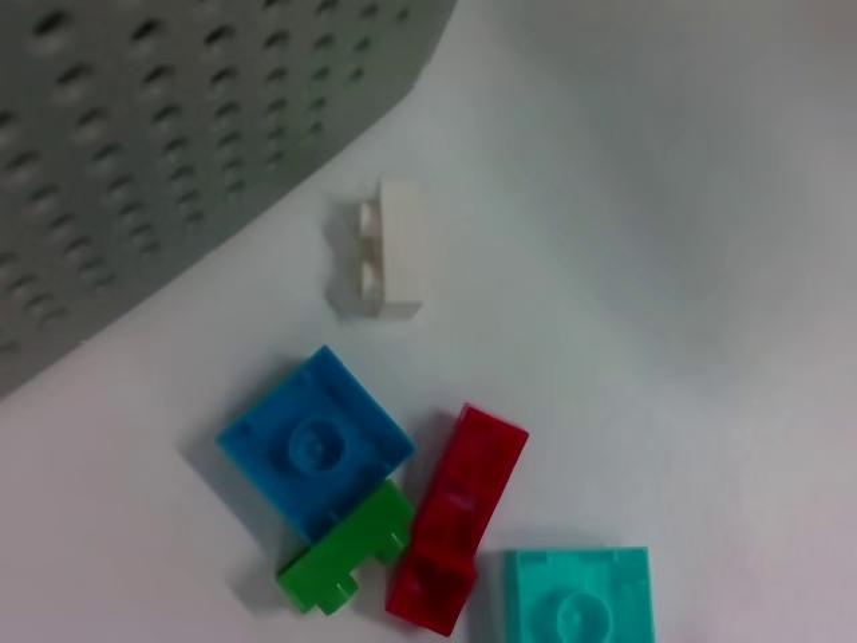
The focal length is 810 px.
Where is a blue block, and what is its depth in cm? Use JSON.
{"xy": [316, 445], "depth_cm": 18.2}
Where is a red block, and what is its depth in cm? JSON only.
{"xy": [435, 575], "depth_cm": 17.8}
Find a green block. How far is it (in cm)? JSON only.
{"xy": [376, 529], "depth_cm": 17.5}
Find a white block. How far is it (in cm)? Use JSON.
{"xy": [391, 220], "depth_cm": 19.2}
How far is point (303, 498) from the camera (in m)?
0.179
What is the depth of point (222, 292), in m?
0.194
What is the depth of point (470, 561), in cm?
18.1
